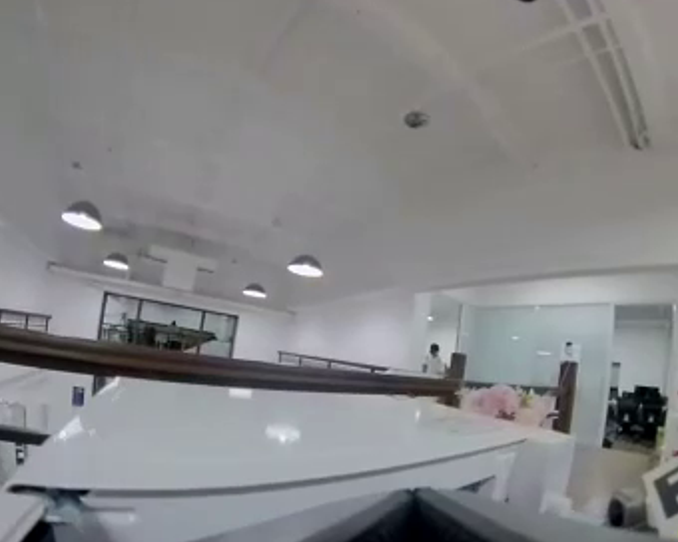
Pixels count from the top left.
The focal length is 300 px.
Looking from the camera, how much further away is the surface at column 343, row 250 than the surface at column 645, row 303?
Around 3.15 meters deeper.
Looking from the camera, how much further away is the surface at column 150, row 180 than the surface at column 497, row 218?
Around 1.56 meters deeper.
Looking from the camera, how much further away is the surface at column 224, row 176 than the surface at column 345, row 104?
Around 1.54 meters deeper.
Not the pixel distance, the real one: how far is the surface at column 343, row 250 from the surface at column 224, row 176?
2.48 meters
